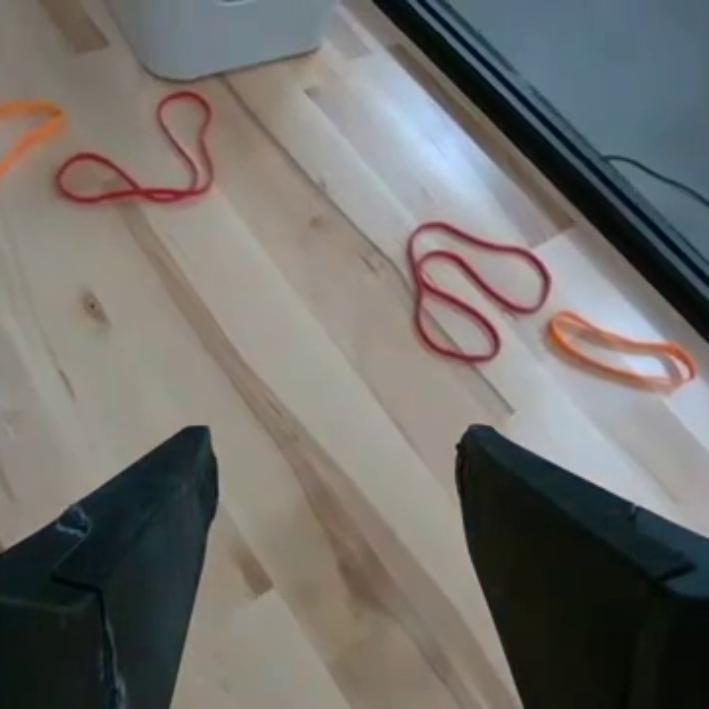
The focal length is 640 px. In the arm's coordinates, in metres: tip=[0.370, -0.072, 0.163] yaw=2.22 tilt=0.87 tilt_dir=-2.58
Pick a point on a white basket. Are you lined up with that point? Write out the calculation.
White basket: pixel (195, 38)
Where the gripper would land if it went straight down: (268, 599)
Offset right in the image ≈ -0.049 m
Offset up in the image ≈ 0.291 m
Image right, in the arm's axes = (cos(yaw), sin(yaw)) = (cos(2.22), sin(2.22)) = (-0.605, 0.797)
Image up, in the arm's axes = (-sin(yaw), cos(yaw)) = (-0.797, -0.605)
Move = offset right × image right + offset up × image up = -0.049 × (-0.605, 0.797) + 0.291 × (-0.797, -0.605) = (-0.202, -0.215) m
Goal = tip + move = (0.370, -0.072) + (-0.202, -0.215) = (0.168, -0.287) m
Length of the move = √((-0.202)² + (-0.215)²) = 0.295 m
Lined up (within 0.02 m)? 0.295 ≥ 0.02, so no
